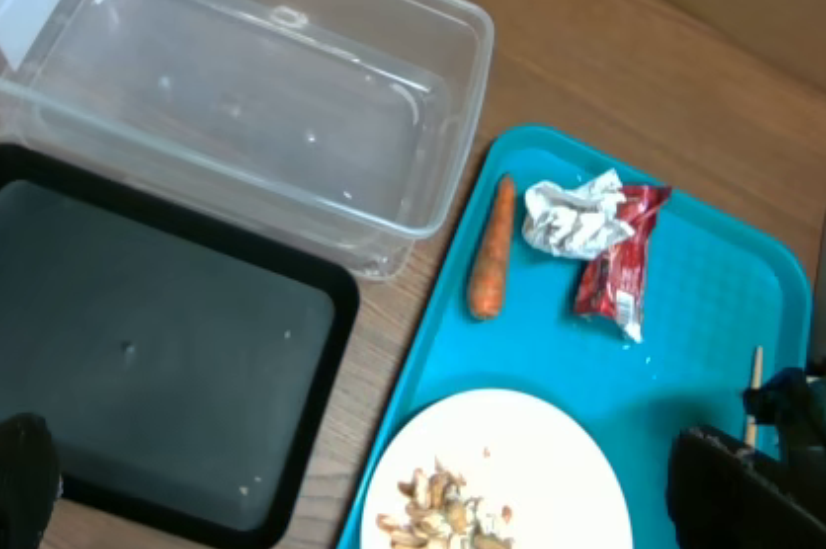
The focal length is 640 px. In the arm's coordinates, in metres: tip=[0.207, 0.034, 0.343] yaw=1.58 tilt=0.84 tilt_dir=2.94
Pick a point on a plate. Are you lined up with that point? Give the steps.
Plate: at (496, 435)
Where the gripper would land if it went straight down: (237, 458)
Error right in the picture ≈ 0.179 m
Error up in the picture ≈ 0.018 m
Picture right, in the arm's axes = (cos(yaw), sin(yaw)) = (cos(1.58), sin(1.58)) = (-0.009, 1.000)
Picture up, in the arm's axes = (-sin(yaw), cos(yaw)) = (-1.000, -0.009)
Move = error right × picture right + error up × picture up = 0.179 × (-0.009, 1.000) + 0.018 × (-1.000, -0.009) = (-0.020, 0.179) m
Goal = tip + move = (0.207, 0.034) + (-0.020, 0.179) = (0.187, 0.213) m
Distance to move = √((-0.020)² + 0.179²) = 0.180 m
Lined up (within 0.02 m)? 0.180 ≥ 0.02, so no
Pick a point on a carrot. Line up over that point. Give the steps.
Carrot: at (489, 277)
Where the gripper would land if it went straight down: (237, 458)
Error right in the picture ≈ 0.170 m
Error up in the picture ≈ 0.128 m
Picture right, in the arm's axes = (cos(yaw), sin(yaw)) = (cos(1.58), sin(1.58)) = (-0.009, 1.000)
Picture up, in the arm's axes = (-sin(yaw), cos(yaw)) = (-1.000, -0.009)
Move = error right × picture right + error up × picture up = 0.170 × (-0.009, 1.000) + 0.128 × (-1.000, -0.009) = (-0.130, 0.169) m
Goal = tip + move = (0.207, 0.034) + (-0.130, 0.169) = (0.077, 0.203) m
Distance to move = √((-0.130)² + 0.169²) = 0.213 m
Lined up to begin with (within 0.02 m)? 0.213 ≥ 0.02, so no
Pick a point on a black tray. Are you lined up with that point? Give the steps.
Black tray: at (89, 309)
Where the gripper would land if it went straight down: (237, 458)
Error right in the picture ≈ -0.104 m
Error up in the picture ≈ 0.092 m
Picture right, in the arm's axes = (cos(yaw), sin(yaw)) = (cos(1.58), sin(1.58)) = (-0.009, 1.000)
Picture up, in the arm's axes = (-sin(yaw), cos(yaw)) = (-1.000, -0.009)
Move = error right × picture right + error up × picture up = -0.104 × (-0.009, 1.000) + 0.092 × (-1.000, -0.009) = (-0.091, -0.105) m
Goal = tip + move = (0.207, 0.034) + (-0.091, -0.105) = (0.116, -0.071) m
Distance to move = √((-0.091)² + (-0.105)²) = 0.139 m
Lined up (within 0.02 m)? 0.139 ≥ 0.02, so no
